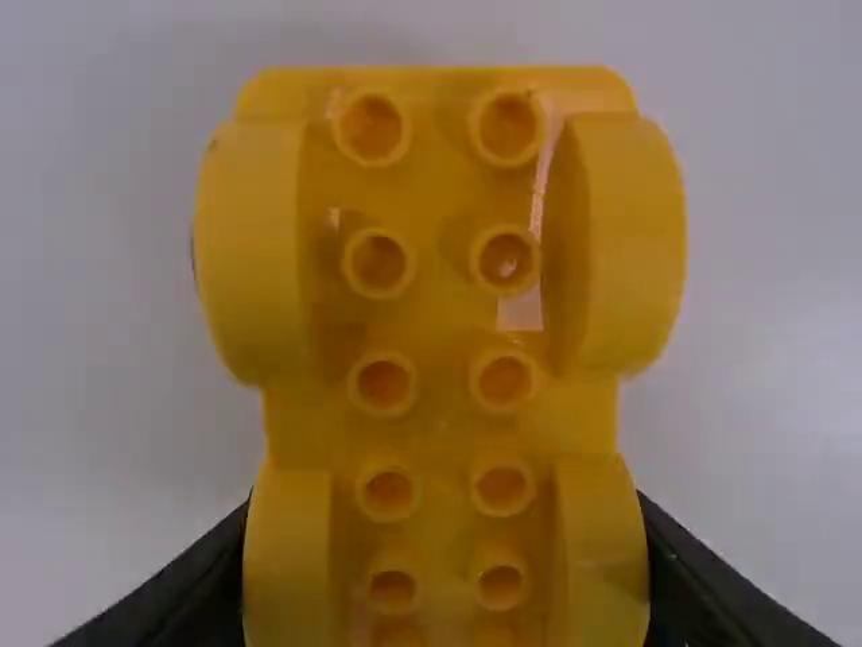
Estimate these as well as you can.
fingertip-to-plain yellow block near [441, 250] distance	5.1cm
